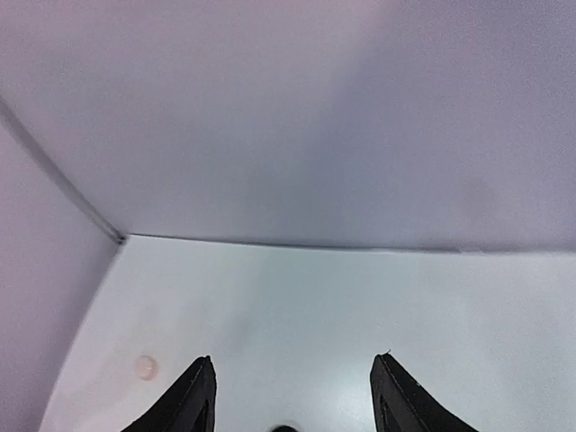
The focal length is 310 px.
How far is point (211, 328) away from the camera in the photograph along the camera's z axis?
541 millimetres

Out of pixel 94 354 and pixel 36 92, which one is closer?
pixel 36 92

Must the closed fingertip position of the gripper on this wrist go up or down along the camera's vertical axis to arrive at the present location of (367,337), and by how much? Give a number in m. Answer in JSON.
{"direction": "down", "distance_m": 0.139}

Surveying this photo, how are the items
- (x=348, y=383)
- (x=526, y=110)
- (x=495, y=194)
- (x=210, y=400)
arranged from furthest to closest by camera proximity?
1. (x=348, y=383)
2. (x=495, y=194)
3. (x=526, y=110)
4. (x=210, y=400)

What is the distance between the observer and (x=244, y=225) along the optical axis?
61.0 cm

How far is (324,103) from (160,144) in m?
0.293

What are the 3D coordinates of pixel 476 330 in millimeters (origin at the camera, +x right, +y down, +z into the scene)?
(284, 175, 384)

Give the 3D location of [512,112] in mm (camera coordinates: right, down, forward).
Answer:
(255, -117, 274)

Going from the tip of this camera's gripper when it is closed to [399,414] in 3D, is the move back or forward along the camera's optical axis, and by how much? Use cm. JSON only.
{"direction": "back", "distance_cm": 2.6}

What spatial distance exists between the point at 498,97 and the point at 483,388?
0.382 meters

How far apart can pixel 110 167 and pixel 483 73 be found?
680 mm

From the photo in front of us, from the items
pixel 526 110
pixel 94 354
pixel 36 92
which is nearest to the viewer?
pixel 526 110

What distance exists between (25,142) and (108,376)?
59.9 centimetres

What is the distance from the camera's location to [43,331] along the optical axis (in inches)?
23.30

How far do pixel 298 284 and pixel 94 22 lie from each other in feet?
1.780

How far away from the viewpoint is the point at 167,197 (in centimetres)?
61.0

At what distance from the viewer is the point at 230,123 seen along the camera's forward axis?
40.9 centimetres

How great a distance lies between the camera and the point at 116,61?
0.359m

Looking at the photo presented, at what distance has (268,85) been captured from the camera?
34.5 centimetres

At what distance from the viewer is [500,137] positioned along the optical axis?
30.3cm

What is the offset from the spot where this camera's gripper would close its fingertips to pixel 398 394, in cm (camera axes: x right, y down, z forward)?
(2.7, -0.6, -2.6)

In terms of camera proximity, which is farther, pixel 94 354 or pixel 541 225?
pixel 94 354

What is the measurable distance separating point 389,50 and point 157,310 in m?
0.641

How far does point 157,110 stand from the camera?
41.9 centimetres

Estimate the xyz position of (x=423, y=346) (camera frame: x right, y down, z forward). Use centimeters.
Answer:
(20.1, 19.6, 40.2)

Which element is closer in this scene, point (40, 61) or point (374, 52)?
point (374, 52)

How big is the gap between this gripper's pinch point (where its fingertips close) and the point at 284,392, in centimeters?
39.9
